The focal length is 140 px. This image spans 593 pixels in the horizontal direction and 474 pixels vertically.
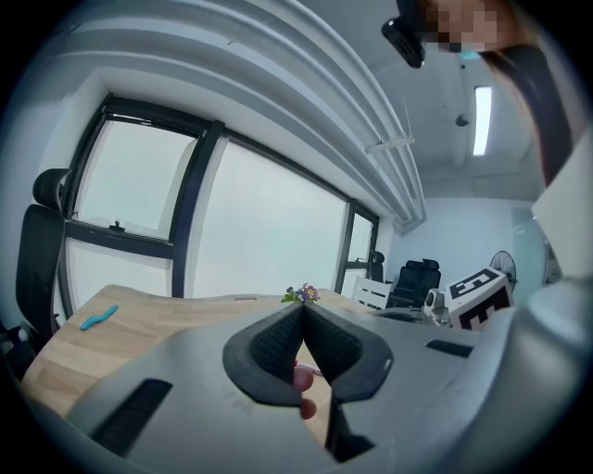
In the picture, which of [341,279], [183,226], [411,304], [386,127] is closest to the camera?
[183,226]

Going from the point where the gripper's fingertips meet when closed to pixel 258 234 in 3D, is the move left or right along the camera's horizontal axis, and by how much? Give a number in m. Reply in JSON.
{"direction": "left", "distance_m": 0.327}

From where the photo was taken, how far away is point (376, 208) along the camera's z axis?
6.263 feet

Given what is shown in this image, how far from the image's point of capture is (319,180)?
1.36 m

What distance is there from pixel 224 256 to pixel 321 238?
0.98 m

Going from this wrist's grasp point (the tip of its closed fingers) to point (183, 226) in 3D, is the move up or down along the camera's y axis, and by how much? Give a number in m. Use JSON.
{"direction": "up", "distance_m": 0.106}

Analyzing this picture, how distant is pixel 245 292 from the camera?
103.6 cm

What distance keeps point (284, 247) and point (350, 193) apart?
1.04 metres

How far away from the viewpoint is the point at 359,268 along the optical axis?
200.3 cm

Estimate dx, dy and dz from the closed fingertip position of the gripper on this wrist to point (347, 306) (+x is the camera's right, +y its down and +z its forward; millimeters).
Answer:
(289, 385, 663)

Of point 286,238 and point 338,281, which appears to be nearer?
point 286,238

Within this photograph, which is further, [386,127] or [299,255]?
[299,255]

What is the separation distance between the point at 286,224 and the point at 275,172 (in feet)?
1.51

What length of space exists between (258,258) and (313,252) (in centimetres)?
61.2

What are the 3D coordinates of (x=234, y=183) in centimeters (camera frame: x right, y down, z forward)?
(-46.7, -37.6, 92.8)

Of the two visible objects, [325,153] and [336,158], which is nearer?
[325,153]

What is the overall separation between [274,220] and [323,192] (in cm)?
68.2

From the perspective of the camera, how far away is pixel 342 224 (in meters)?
1.74

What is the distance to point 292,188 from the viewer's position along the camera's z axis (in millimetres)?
1237

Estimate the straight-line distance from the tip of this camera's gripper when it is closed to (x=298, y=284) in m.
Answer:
1.34

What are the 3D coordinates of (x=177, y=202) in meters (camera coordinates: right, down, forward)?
(-0.713, -0.194, 0.654)

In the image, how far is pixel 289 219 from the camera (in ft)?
4.09

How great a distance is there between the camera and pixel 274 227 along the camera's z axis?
1162 millimetres

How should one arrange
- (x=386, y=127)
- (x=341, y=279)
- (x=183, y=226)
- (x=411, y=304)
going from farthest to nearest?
(x=341, y=279) → (x=411, y=304) → (x=386, y=127) → (x=183, y=226)

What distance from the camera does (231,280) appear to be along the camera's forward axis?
3.167ft

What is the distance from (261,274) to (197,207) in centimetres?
70.0

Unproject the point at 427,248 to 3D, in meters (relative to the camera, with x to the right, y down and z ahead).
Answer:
(2.586, 0.267, 2.224)
